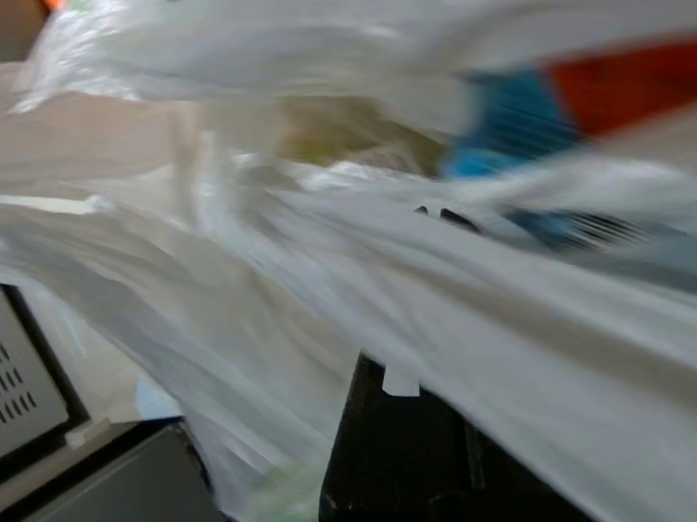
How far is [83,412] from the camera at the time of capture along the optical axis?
0.910 m

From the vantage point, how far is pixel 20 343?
0.890 m

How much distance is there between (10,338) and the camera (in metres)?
0.884

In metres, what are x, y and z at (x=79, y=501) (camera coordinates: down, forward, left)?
(0.307, 0.745, 0.342)

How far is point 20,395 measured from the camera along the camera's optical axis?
2.867ft

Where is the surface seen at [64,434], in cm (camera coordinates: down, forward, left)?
(26.6, 89.4, 43.2)

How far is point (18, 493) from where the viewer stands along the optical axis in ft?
2.564

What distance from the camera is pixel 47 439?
0.885 m

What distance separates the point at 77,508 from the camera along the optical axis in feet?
2.430

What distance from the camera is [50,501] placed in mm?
753

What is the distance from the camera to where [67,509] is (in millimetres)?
736
